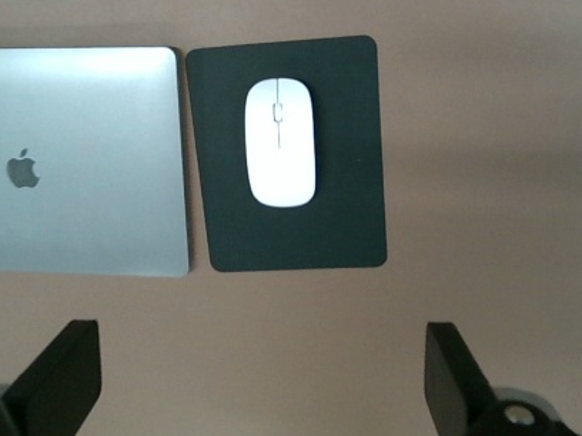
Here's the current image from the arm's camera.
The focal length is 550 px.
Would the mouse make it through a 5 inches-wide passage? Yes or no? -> yes
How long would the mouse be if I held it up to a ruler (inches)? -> 4.5
